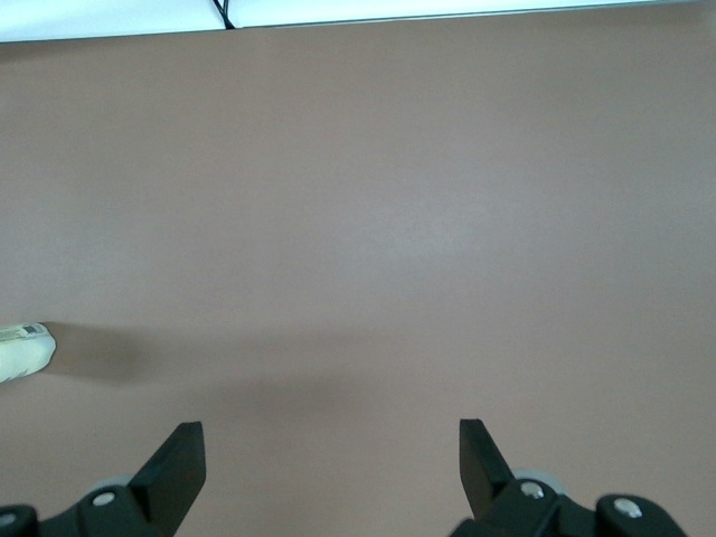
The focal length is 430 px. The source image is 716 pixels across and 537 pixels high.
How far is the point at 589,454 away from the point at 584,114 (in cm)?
48.4

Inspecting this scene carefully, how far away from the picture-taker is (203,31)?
630 mm

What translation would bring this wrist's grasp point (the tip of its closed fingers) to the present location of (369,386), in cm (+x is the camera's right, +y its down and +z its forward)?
(2.3, 10.5, 45.0)

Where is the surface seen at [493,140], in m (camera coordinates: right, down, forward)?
(0.190, -0.186, 0.617)

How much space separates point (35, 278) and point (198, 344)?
26.0 centimetres

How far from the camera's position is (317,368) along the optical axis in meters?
0.61

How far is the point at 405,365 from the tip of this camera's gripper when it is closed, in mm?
461

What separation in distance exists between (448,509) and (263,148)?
57.9cm

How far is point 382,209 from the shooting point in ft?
2.03

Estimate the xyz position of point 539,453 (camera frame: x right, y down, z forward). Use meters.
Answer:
(0.253, 0.259, 0.608)

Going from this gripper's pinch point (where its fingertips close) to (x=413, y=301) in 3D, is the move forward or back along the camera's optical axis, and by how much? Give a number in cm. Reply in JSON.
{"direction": "forward", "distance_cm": 45.1}

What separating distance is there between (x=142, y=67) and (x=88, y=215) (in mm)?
230

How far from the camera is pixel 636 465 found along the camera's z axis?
605 mm

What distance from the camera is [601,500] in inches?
3.92

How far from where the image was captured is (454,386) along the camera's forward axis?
0.61m

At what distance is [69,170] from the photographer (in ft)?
2.06

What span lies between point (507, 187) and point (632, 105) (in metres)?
0.22

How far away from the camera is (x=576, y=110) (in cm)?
61.5

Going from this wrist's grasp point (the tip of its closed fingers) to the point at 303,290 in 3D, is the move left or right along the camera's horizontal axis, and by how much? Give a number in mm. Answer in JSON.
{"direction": "left", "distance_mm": 70}

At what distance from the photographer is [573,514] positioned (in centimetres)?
10.2

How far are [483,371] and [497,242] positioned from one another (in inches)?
7.27

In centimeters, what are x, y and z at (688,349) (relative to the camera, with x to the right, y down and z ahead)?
(46.4, 11.2, 60.7)
